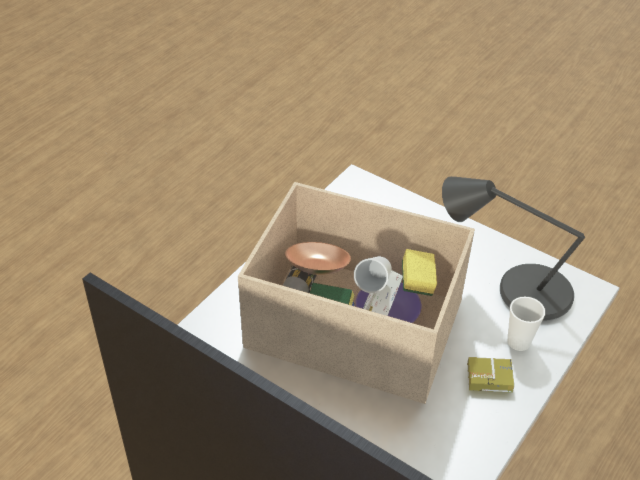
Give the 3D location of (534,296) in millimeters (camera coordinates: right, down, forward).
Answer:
(475, 125, 1984)

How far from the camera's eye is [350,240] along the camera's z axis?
1.99 metres

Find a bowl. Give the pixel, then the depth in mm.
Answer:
(317,257), 1927 mm

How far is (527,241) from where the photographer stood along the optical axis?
11.155 feet

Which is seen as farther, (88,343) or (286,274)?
(88,343)

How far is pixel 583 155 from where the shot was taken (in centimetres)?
377.5

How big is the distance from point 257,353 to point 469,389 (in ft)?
1.46

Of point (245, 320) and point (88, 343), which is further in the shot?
point (88, 343)

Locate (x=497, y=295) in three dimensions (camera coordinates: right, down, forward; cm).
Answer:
(39.8, 12.4, 200.9)

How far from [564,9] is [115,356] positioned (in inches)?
142.93

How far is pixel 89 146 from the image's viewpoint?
376.8 cm

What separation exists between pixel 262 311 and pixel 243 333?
0.326ft

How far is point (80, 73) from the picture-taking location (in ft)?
13.62

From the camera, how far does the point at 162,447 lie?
185.3 centimetres

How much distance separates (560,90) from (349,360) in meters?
2.71

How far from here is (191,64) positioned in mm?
4216

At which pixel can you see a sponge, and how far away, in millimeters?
(419, 272), 1836 millimeters

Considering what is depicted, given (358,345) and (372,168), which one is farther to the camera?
(372,168)

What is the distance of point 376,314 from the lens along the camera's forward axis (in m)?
1.67
